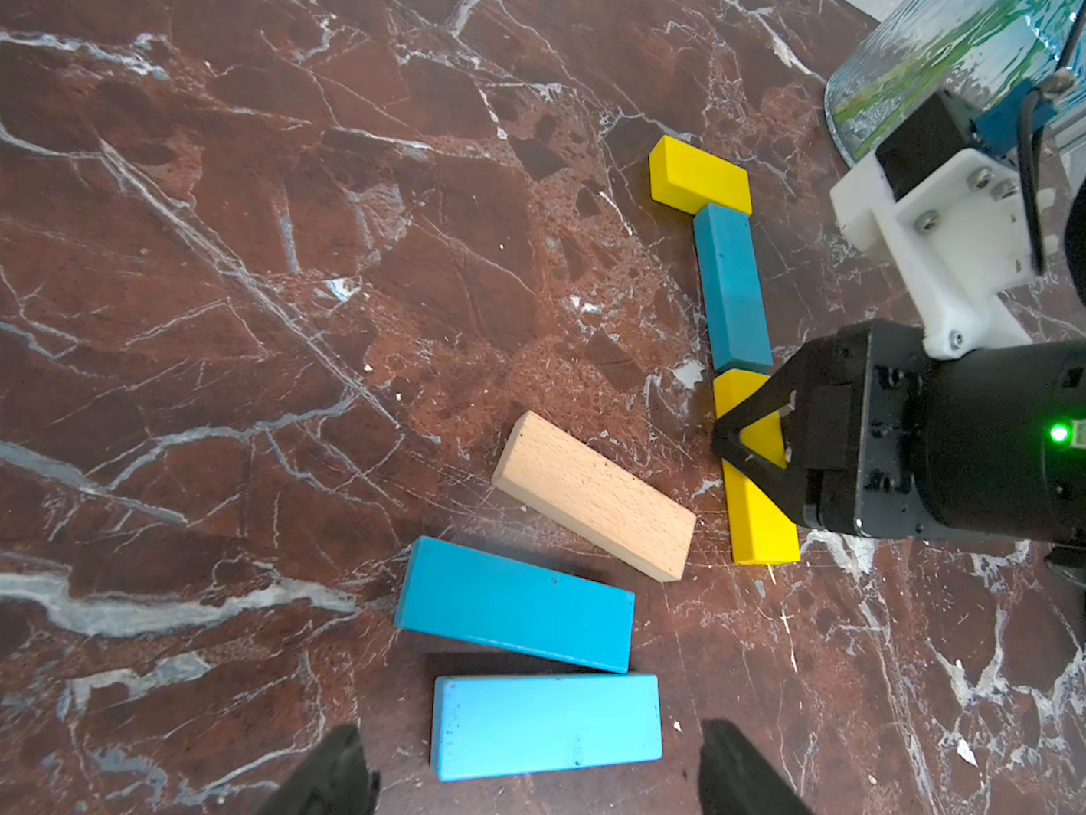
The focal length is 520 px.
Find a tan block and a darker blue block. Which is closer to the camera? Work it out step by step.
Tan block: at (593, 494), depth ≈ 21.3 cm
Darker blue block: at (515, 603), depth ≈ 18.8 cm
Compare the depths: 18.8 < 21.3
Answer: darker blue block
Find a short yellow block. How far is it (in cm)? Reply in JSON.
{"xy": [698, 174], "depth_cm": 28.9}
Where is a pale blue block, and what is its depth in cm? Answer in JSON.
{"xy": [596, 741], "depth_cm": 18.8}
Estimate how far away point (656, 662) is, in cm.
22.2
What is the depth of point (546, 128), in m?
0.273
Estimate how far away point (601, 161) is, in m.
0.284
